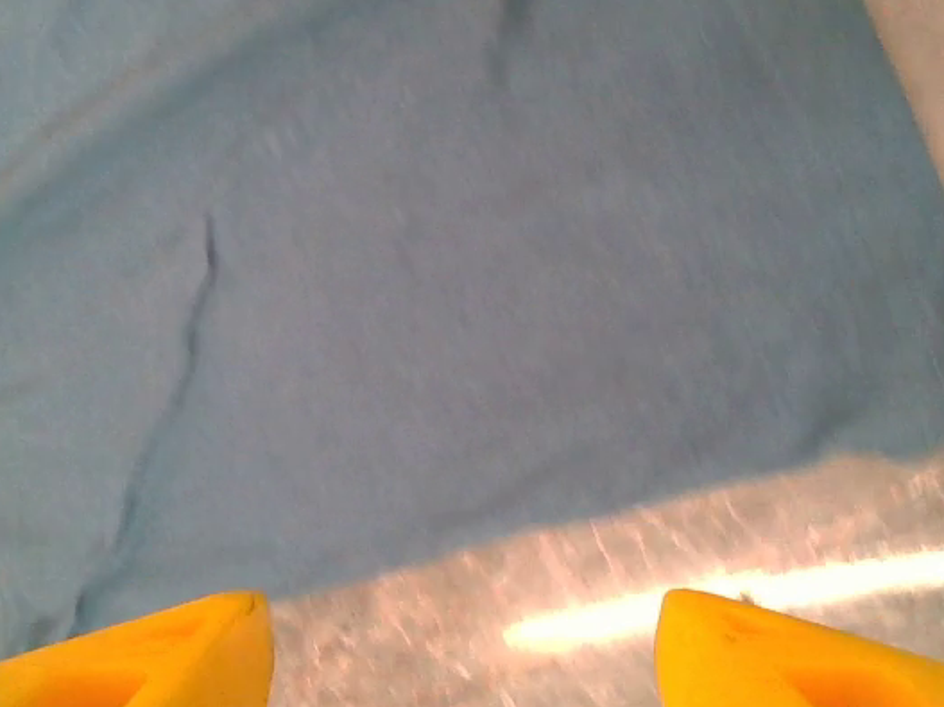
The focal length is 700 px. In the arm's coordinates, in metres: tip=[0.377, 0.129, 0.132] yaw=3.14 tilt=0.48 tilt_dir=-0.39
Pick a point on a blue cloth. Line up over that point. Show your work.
Blue cloth: at (316, 262)
Going straight down, the gripper lands at: (643, 383)
Offset right in the picture ≈ -0.105 m
Offset up in the picture ≈ 0.028 m
Picture right, in the arm's axes = (cos(yaw), sin(yaw)) = (cos(3.14), sin(3.14)) = (-1.000, 0.002)
Picture up, in the arm's axes = (-sin(yaw), cos(yaw)) = (-0.002, -1.000)
Move = offset right × picture right + offset up × picture up = -0.105 × (-1.000, 0.002) + 0.028 × (-0.002, -1.000) = (0.105, -0.028) m
New position = tip + move = (0.377, 0.129) + (0.105, -0.028) = (0.482, 0.101) m
Distance to move = √(0.105² + (-0.028)²) = 0.109 m
Lined up already (within 0.02 m)? 0.109 ≥ 0.02, so no
